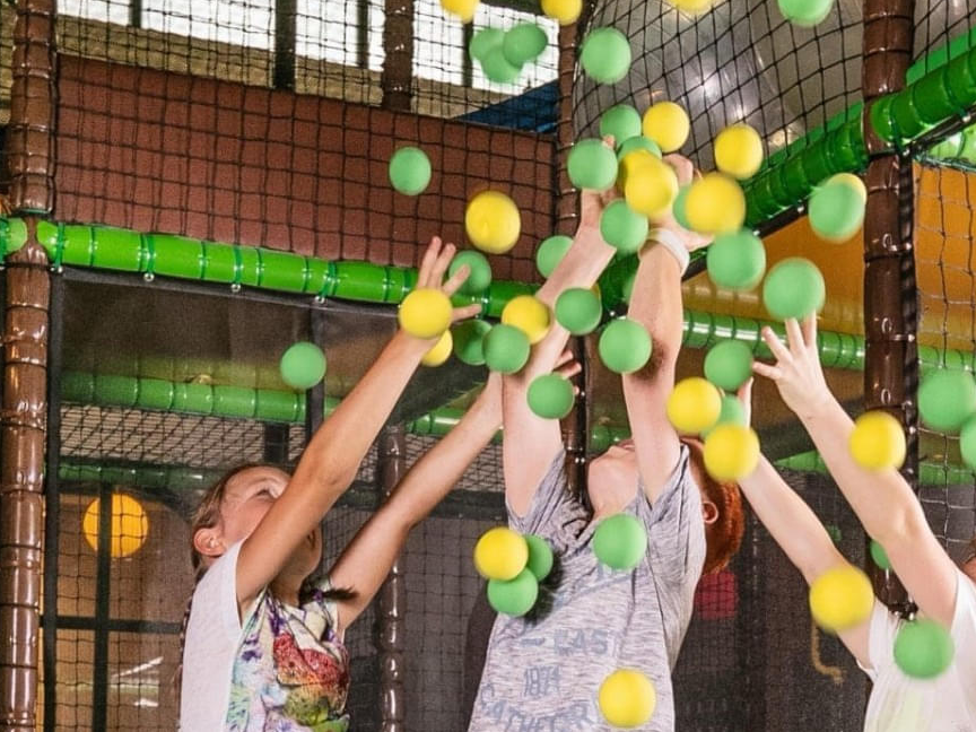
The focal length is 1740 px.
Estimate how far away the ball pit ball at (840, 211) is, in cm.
213.1
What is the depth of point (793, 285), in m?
2.158
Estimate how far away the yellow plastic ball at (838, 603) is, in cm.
209.4
